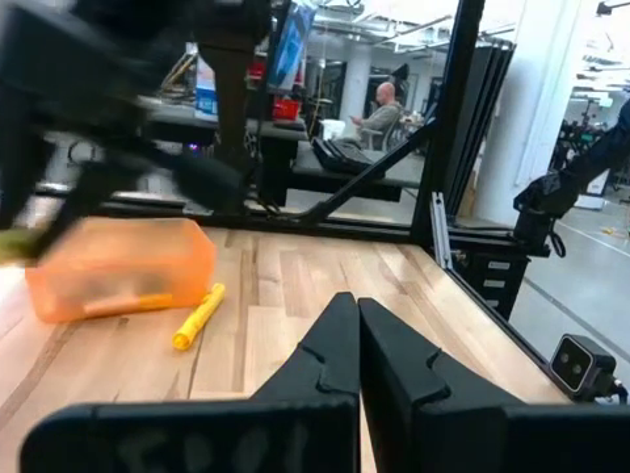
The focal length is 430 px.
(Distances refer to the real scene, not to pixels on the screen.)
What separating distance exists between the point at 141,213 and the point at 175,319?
0.35 meters

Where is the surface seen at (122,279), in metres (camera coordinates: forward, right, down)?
(0.432, -0.195, 0.043)

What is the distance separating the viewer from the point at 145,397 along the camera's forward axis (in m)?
0.33

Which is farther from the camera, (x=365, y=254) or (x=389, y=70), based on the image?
(x=389, y=70)

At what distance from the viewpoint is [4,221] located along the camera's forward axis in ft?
0.76

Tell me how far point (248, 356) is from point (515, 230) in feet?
2.21

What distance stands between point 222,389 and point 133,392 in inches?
2.69

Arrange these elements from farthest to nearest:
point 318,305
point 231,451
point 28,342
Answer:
point 318,305 → point 28,342 → point 231,451

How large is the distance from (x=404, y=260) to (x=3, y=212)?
1.861ft

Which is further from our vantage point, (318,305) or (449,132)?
(449,132)

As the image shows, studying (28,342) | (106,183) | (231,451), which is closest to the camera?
(231,451)

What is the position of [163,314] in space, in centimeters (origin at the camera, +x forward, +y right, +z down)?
(44.8, -15.9, 8.2)

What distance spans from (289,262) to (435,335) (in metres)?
0.24

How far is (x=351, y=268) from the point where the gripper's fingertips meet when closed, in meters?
0.53

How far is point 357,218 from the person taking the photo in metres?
0.82

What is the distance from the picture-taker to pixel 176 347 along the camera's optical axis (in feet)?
1.28

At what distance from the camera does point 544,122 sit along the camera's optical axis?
3.44 m

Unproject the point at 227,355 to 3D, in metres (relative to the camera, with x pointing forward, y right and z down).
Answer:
(0.396, -0.081, 0.111)

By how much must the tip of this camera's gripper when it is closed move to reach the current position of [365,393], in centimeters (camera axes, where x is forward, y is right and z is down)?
(-2.3, -0.2, 1.2)

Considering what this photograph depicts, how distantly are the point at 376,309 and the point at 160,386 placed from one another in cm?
30.1

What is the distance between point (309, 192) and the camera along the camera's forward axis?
0.95 meters

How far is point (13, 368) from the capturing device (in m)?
0.34

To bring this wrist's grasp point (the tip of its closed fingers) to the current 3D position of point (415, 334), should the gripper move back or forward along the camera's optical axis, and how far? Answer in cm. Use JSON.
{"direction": "back", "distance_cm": 2.7}

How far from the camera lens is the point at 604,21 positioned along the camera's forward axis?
12.741ft

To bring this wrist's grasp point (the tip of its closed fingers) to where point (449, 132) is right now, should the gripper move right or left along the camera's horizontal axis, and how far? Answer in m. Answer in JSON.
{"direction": "right", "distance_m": 0.227}

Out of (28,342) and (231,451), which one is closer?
(231,451)

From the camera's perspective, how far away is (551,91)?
132.53 inches
